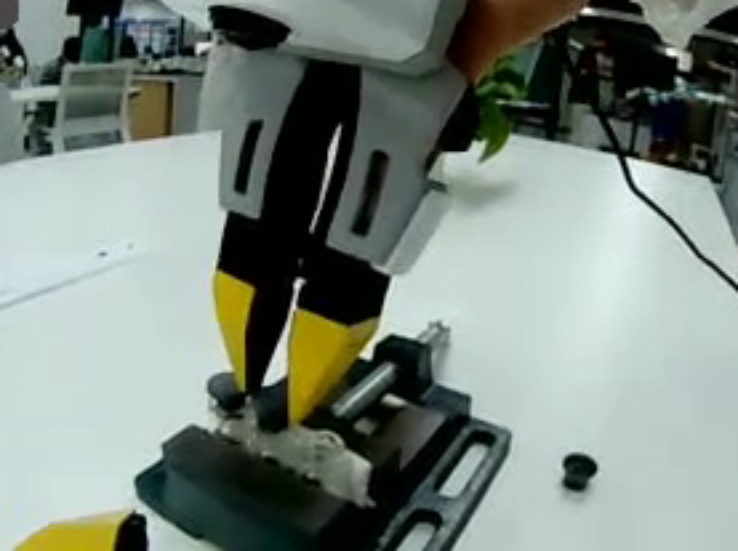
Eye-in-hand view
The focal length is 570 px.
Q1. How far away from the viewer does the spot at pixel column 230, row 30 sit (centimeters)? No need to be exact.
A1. The depth is 13 cm.

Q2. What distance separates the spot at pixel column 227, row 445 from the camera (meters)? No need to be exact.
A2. About 0.22 m.

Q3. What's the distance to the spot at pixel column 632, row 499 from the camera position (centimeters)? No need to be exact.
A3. That's 26 cm.

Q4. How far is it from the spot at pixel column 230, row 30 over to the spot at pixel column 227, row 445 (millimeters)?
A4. Somewhere around 158 mm.

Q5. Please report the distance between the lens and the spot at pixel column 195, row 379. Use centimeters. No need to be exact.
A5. I'd estimate 35 cm.

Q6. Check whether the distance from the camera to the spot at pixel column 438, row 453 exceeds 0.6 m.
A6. No.

